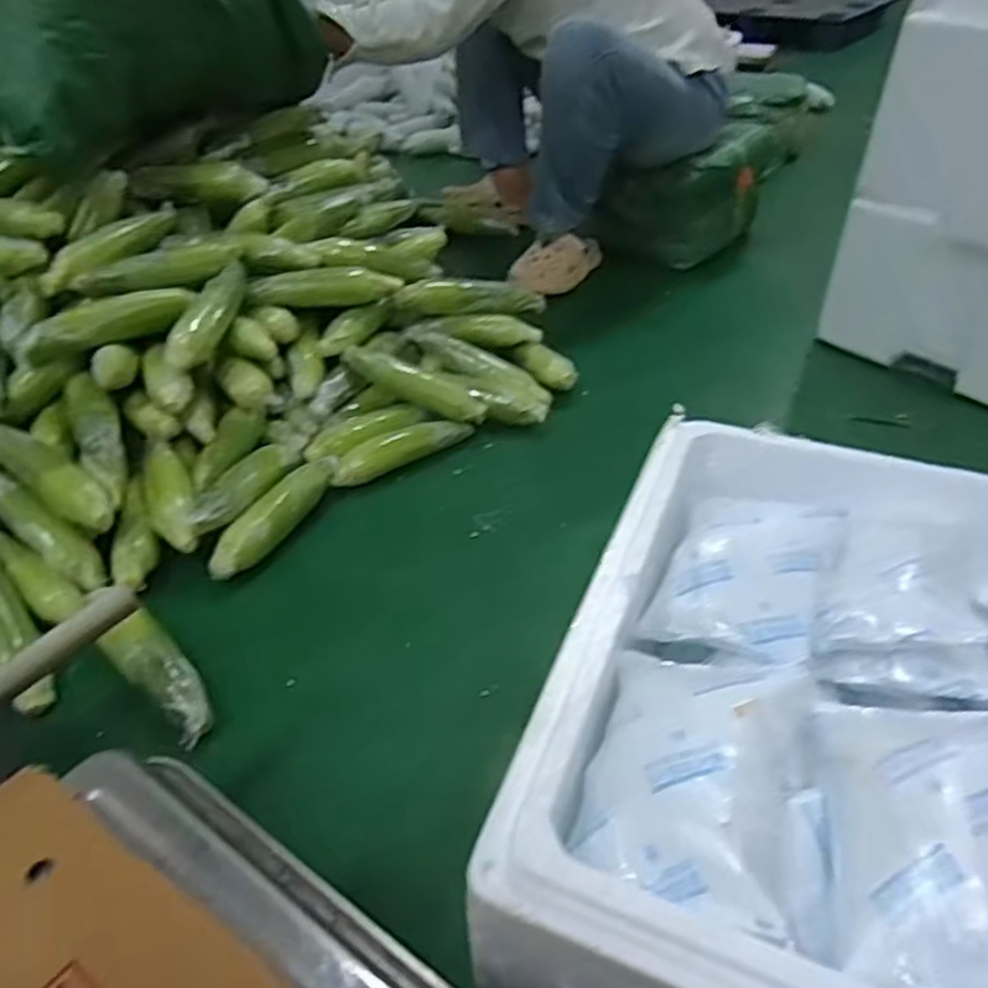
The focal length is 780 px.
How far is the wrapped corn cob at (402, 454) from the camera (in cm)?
113.9
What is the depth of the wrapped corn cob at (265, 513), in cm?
100.4
